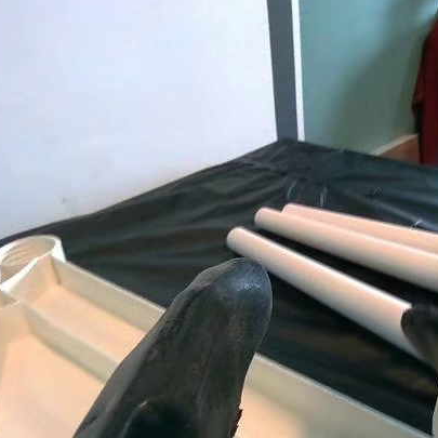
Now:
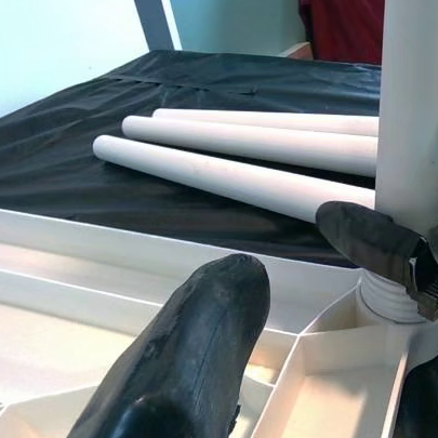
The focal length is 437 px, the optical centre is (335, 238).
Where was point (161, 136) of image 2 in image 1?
[289, 235]
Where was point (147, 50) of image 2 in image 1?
[276, 137]
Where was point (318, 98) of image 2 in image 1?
[436, 210]
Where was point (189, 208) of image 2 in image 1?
[310, 317]
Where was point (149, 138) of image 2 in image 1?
[277, 235]
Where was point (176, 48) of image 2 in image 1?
[300, 136]
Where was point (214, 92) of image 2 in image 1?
[335, 189]
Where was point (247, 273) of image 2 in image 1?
on the gripper
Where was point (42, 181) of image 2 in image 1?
[181, 265]
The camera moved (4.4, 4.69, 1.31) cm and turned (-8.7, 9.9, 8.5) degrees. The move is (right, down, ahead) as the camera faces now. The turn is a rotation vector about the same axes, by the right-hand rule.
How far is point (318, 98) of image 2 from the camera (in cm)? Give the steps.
In image 1: (436, 210)
Lens distortion: small
Corrected for the turn = (436, 210) rotated by (8.7, -9.9, -8.5) degrees = (350, 135)
Disparity in y = 135 - 98 = 37 px
Pixels from centre = 135 - 238 = -103 px
Depth = (focal length * move down - pixels from centre * move ahead) / disparity = (437 * 4.69 - (-103) * 1.31) / 37 = (2049.53 - (-134.93)) / 37 = 2184.46 / 37 = 59.0 cm
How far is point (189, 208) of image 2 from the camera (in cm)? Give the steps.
In image 1: (310, 317)
Lens distortion: small
Corrected for the turn = (310, 317) rotated by (8.7, -9.9, -8.5) degrees = (241, 259)
Disparity in x = 241 - 189 = 52 px
Pixels from centre = 241 - 335 = -94 px
Depth = (focal length * move right - pixels from centre * move ahead) / disparity = (437 * 4.4 - (-94) * 1.31) / 52 = (1922.8 - (-123.14)) / 52 = 2045.94 / 52 = 39.3 cm
